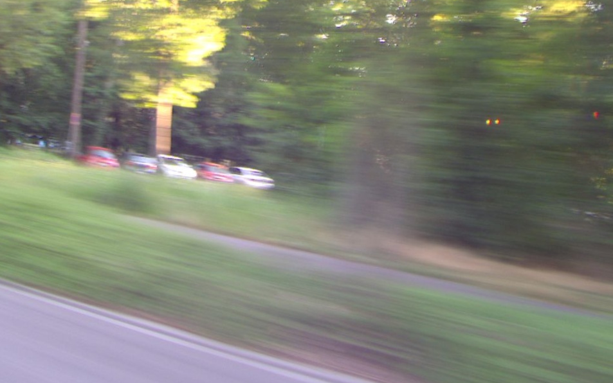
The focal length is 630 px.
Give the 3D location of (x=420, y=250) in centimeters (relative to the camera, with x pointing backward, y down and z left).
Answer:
(-1304, 110, -220)

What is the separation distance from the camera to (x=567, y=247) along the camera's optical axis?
15564mm

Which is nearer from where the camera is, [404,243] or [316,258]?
[316,258]

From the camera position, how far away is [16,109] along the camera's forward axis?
38843 millimetres

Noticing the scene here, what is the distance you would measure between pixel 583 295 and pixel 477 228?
2608 millimetres

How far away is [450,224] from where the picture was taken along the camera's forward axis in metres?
13.6

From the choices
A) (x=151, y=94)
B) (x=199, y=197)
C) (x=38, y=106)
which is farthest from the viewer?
(x=38, y=106)

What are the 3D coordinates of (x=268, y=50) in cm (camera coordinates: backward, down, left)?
(-748, -161, 46)

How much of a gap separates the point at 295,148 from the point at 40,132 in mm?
28529

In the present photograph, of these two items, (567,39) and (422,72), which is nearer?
(567,39)

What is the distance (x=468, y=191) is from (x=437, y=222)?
0.91 meters

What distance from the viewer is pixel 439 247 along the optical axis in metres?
13.6

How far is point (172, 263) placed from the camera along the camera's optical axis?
6.60m

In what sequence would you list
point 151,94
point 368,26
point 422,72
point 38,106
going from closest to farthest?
point 368,26
point 422,72
point 151,94
point 38,106

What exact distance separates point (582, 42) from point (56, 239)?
5.82 meters

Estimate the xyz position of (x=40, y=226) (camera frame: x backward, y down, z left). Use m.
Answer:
(-7.19, 0.41, 3.14)

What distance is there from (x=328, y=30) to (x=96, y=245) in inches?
134

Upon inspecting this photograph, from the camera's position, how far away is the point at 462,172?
507 inches

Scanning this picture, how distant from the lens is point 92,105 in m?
39.8

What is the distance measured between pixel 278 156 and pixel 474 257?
9178 millimetres

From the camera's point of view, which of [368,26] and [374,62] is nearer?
[374,62]

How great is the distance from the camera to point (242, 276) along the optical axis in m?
6.63

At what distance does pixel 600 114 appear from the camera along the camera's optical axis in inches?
492
